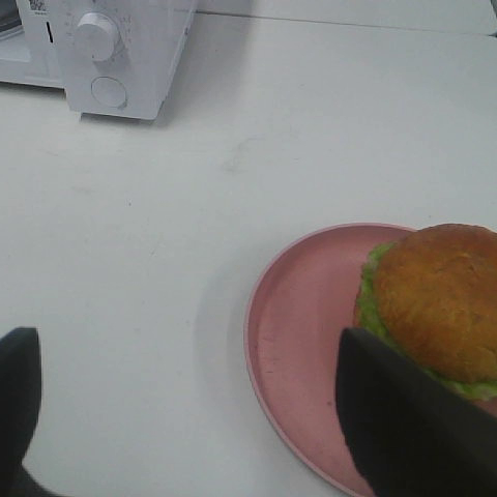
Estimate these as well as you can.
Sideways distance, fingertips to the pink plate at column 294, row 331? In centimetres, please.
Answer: right 7.9 centimetres
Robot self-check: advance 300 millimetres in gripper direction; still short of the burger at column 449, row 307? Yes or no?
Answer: no
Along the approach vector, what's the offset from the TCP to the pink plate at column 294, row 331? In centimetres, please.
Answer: 21.5 centimetres
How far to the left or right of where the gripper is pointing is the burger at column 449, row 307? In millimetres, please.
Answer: right 131 millimetres
